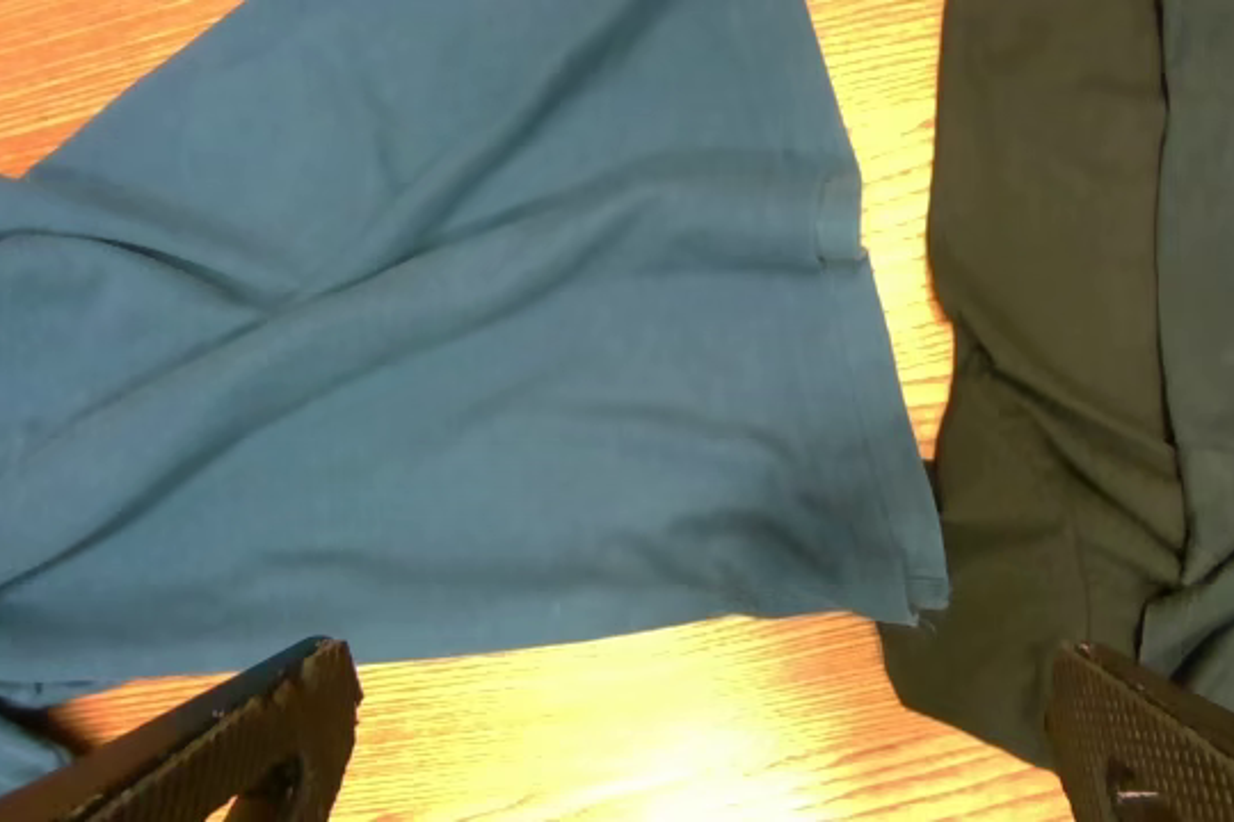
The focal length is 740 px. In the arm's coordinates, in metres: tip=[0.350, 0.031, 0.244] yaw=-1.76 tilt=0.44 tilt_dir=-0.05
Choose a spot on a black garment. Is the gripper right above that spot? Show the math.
Black garment: at (1059, 480)
Where the gripper would land: (737, 488)
Error right in the image ≈ 0.139 m
Error up in the image ≈ 0.008 m
Image right, in the arm's axes = (cos(yaw), sin(yaw)) = (cos(-1.76), sin(-1.76)) = (-0.188, -0.982)
Image up, in the arm's axes = (-sin(yaw), cos(yaw)) = (0.982, -0.188)
Move = error right * image right + error up * image up = 0.139 * (-0.188, -0.982) + 0.008 * (0.982, -0.188) = (-0.018, -0.138) m
New position = tip + move = (0.350, 0.031) + (-0.018, -0.138) = (0.332, -0.107) m
Distance to move = sqrt((-0.018)^2 + (-0.138)^2) = 0.139 m
Lined up (within 0.02 m)? 0.139 >= 0.02, so no
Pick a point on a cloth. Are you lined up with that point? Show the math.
Cloth: at (439, 391)
Where the gripper would land: (737, 488)
Error right in the image ≈ -0.145 m
Error up in the image ≈ 0.046 m
Image right, in the arm's axes = (cos(yaw), sin(yaw)) = (cos(-1.76), sin(-1.76)) = (-0.188, -0.982)
Image up, in the arm's axes = (-sin(yaw), cos(yaw)) = (0.982, -0.188)
Move = error right * image right + error up * image up = -0.145 * (-0.188, -0.982) + 0.046 * (0.982, -0.188) = (0.072, 0.134) m
New position = tip + move = (0.350, 0.031) + (0.072, 0.134) = (0.422, 0.165) m
Distance to move = sqrt(0.072^2 + 0.134^2) = 0.152 m
Lined up (within 0.02 m)? 0.152 >= 0.02, so no
